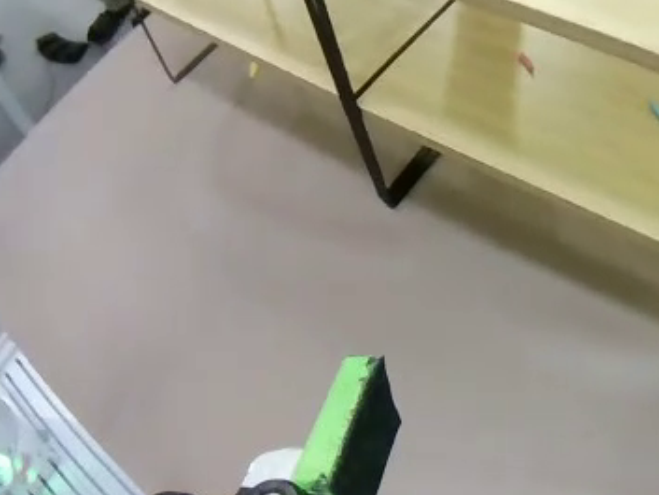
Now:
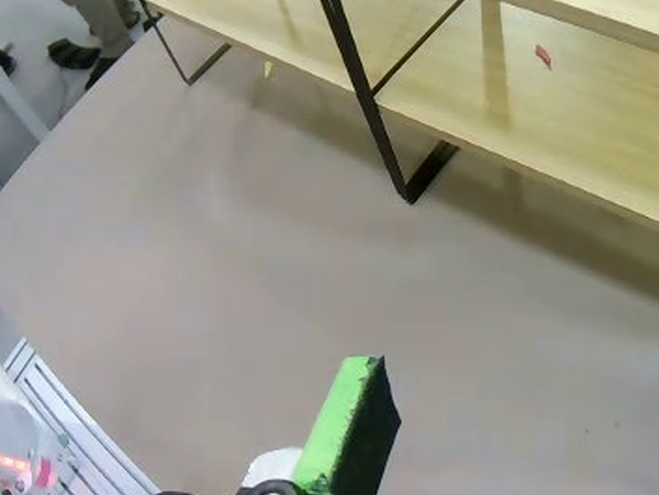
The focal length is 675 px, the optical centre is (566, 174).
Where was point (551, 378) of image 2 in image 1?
[528, 385]
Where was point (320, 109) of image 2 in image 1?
[303, 111]
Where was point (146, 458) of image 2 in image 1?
[127, 457]
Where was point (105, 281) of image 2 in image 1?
[87, 277]
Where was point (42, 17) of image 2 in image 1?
[31, 10]
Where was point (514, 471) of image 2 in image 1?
[489, 477]
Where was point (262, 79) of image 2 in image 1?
[247, 79]
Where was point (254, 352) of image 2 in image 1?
[233, 352]
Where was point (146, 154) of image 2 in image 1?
[130, 151]
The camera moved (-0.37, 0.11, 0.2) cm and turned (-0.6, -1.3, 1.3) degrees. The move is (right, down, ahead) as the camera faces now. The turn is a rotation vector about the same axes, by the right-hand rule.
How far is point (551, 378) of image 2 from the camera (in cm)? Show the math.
In image 1: (528, 385)
Lens distortion: too large to triangulate
Depth: about 59.3 cm
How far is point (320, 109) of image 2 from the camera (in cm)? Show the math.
In image 1: (303, 111)
Lens distortion: too large to triangulate
Depth: about 79.5 cm
